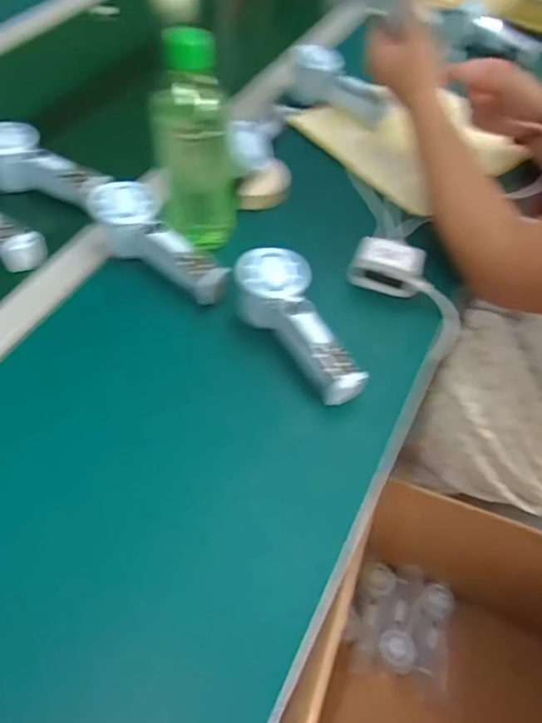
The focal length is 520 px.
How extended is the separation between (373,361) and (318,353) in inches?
4.79

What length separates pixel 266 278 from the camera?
1.539 ft

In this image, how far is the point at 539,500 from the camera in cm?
68.1

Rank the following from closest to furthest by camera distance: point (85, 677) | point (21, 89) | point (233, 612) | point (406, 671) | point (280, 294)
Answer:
point (280, 294), point (85, 677), point (233, 612), point (21, 89), point (406, 671)

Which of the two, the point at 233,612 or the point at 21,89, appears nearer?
the point at 233,612

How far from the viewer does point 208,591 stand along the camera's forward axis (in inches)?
23.78

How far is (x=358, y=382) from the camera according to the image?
0.437 meters

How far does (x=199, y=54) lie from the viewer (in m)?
0.424

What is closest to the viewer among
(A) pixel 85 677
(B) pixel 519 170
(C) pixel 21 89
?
(A) pixel 85 677

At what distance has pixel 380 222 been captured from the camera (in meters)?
0.579

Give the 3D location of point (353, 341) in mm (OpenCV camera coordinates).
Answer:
(89, -22, 557)

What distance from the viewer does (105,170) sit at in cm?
84.2

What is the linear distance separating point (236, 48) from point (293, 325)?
3.752 feet

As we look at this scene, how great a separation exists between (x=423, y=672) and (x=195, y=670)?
0.553 m

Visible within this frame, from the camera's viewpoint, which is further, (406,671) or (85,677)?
(406,671)

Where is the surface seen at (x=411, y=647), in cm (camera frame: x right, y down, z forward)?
(24.8, 50.5, 91.4)

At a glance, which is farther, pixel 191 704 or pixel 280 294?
pixel 191 704

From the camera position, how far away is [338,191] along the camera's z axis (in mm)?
614

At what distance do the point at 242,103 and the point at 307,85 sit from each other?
0.129 meters

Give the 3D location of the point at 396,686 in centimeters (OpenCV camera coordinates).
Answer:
(22.5, 58.7, 93.4)

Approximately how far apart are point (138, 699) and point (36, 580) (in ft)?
0.548

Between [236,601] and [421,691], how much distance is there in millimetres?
550

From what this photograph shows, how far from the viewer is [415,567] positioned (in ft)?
3.192
